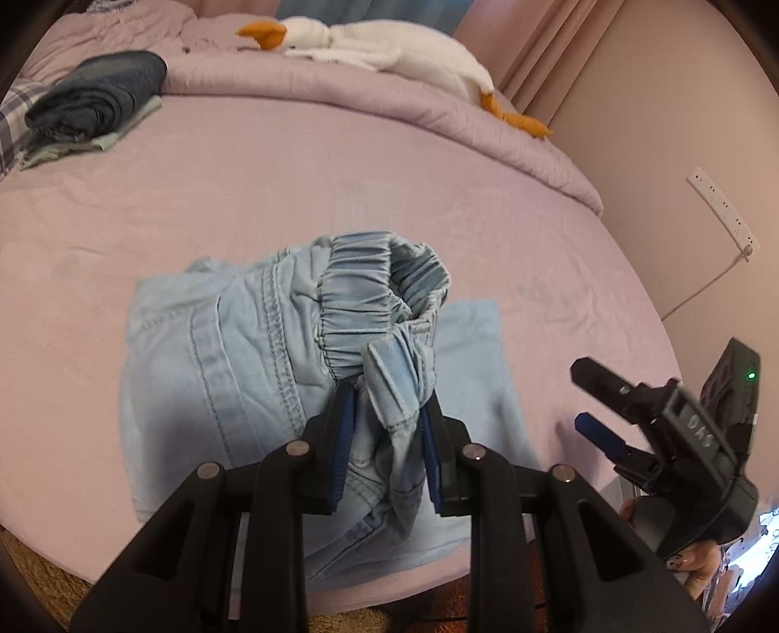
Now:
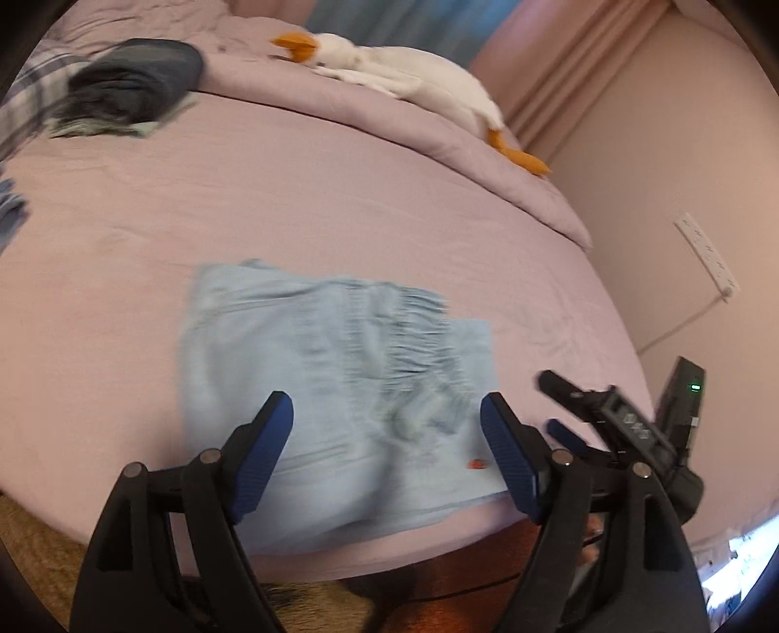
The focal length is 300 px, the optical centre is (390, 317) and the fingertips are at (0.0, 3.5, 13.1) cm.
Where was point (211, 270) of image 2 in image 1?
[144, 285]
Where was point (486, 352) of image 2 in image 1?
[493, 340]
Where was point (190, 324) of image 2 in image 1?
[126, 346]
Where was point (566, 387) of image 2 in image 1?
[613, 381]
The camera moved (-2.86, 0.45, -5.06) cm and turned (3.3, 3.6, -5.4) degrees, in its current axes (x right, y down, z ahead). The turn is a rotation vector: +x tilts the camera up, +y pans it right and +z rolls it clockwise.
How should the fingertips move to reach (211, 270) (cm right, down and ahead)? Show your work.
In image 1: (144, 285)
Lens distortion: too large to triangulate
Estimated depth ≈ 18.0 cm
Right of the camera ≈ -12.5 cm
Down from the camera ≈ -3.3 cm
Offset = (right, down, depth) − fingertips = (-12.5, -3.3, 18.0) − (0.0, 3.5, 13.1) = (-12.5, -6.8, 4.9) cm
Would closing now pinch that exact spot? no
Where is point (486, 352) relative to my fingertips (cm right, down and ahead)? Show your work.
In image 1: (493, 340)
Lens distortion: small
Corrected for the turn = (493, 340) rotated by (-3.3, -3.6, 5.4) degrees = (470, 365)
Shift in x = 470 − 486 = -16 px
Pixels from centre = 470 − 390 = 80 px
Depth = (focal length × move right − pixels from centre × move ahead) / shift = (300 × (-2.86) − 80 × (-5.06)) / (-16) = (-858 − (-404.8)) / (-16) = -453.2 / (-16) = 28.3 cm
Right of the camera ≈ 9.4 cm
Down from the camera ≈ 3.4 cm
Offset = (right, down, depth) − fingertips = (9.4, 3.4, 28.3) − (0.0, 3.5, 13.1) = (9.4, -0.1, 15.2) cm
Would closing now pinch that exact spot? no
